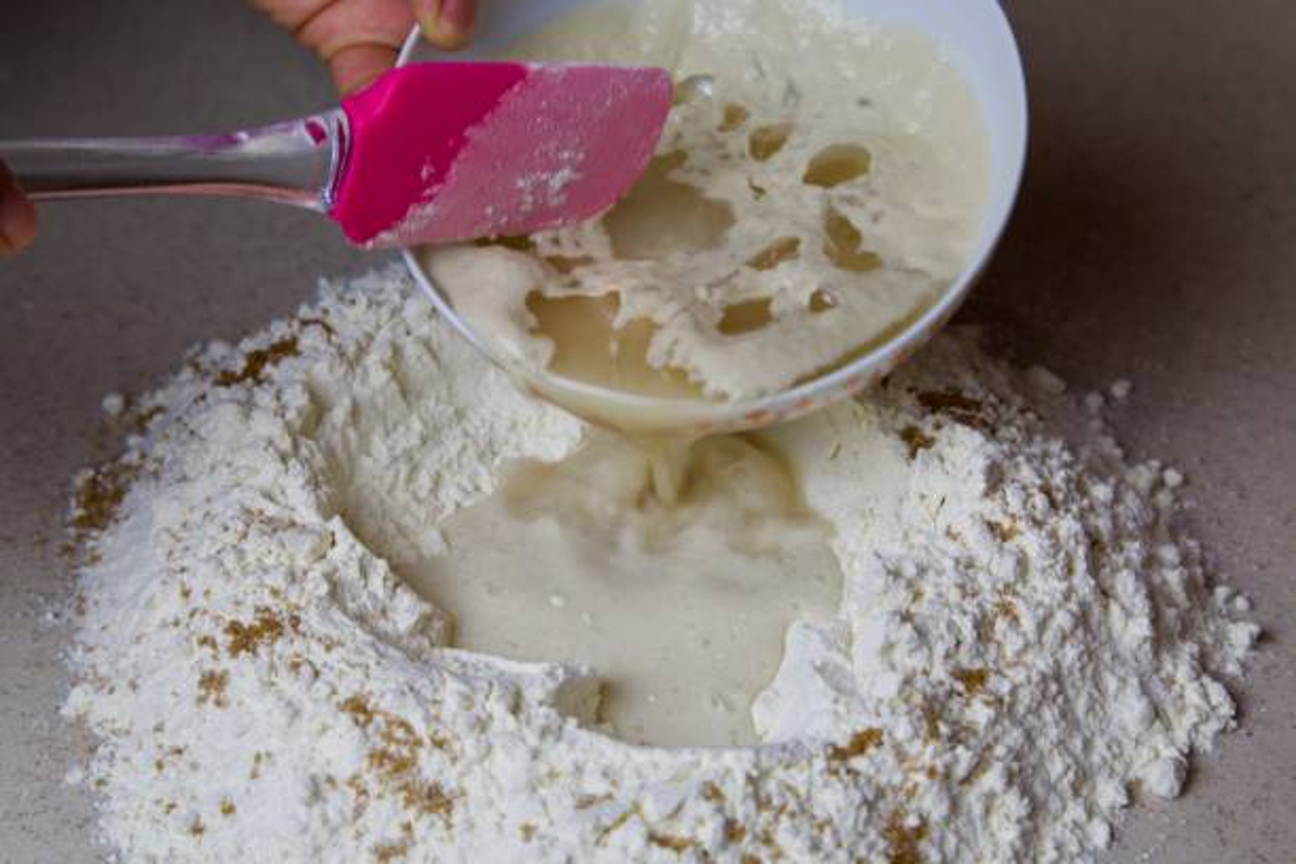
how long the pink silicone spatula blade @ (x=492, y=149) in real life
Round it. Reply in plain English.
I'd guess 8 cm.
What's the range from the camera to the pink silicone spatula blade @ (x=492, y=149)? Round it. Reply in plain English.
I'd say 63 cm.
